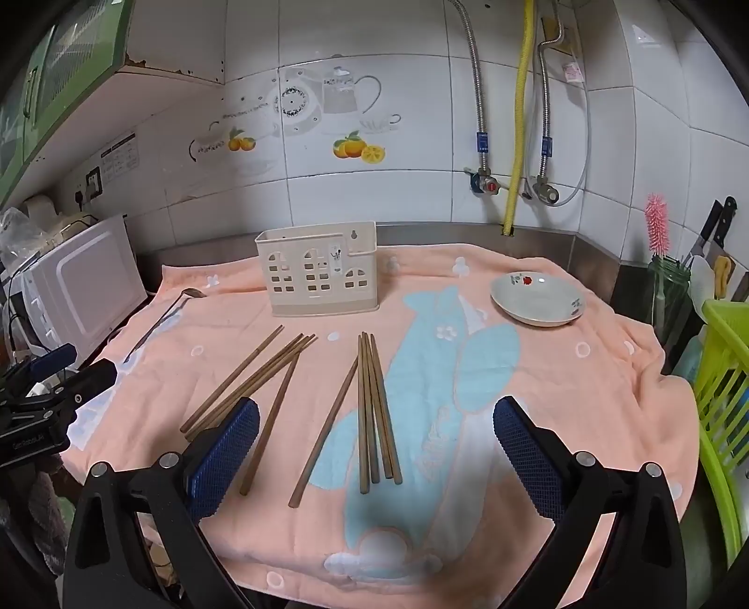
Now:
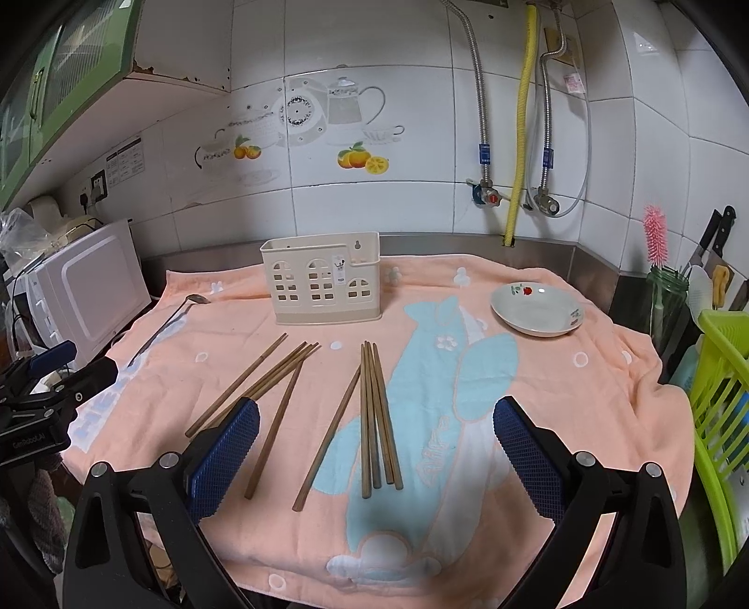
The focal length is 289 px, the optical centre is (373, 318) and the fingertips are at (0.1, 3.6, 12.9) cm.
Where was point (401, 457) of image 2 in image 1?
[400, 450]
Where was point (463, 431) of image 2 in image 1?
[464, 423]
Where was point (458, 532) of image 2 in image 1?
[461, 527]
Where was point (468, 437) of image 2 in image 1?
[470, 429]
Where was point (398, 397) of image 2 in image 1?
[396, 388]
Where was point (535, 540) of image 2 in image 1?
[537, 538]
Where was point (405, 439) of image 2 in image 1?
[404, 431]
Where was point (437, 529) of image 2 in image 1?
[438, 524]
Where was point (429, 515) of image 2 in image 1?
[429, 510]
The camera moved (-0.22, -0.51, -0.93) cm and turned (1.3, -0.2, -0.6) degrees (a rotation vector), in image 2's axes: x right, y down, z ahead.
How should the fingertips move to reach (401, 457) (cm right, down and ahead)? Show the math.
Same point in image 1: (400, 450)
Lens distortion: small
Corrected for the turn = (400, 450) rotated by (-1.3, 0.2, 0.6) degrees = (400, 458)
Shift in x = 400 − 401 = -1 px, too small to triangulate
Depth ≈ 27.8 cm
Right of the camera ≈ 2.9 cm
Down from the camera ≈ 14.5 cm
Offset = (right, down, depth) − fingertips = (2.9, 14.5, 27.8) − (0.1, 3.6, 12.9) = (2.8, 10.9, 14.9) cm
Between the fingers? no
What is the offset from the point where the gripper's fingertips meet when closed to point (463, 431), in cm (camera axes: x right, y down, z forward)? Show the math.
Same point in image 1: (464, 423)
Lens distortion: small
Corrected for the turn = (464, 423) rotated by (-1.3, 0.2, 0.6) degrees = (465, 432)
Shift in x = 465 − 463 = 2 px, too small to triangulate
Depth ≈ 29.9 cm
Right of the camera ≈ 10.1 cm
Down from the camera ≈ 12.8 cm
Offset = (right, down, depth) − fingertips = (10.1, 12.8, 29.9) − (0.1, 3.6, 12.9) = (10.0, 9.2, 17.0) cm
Between the fingers? no
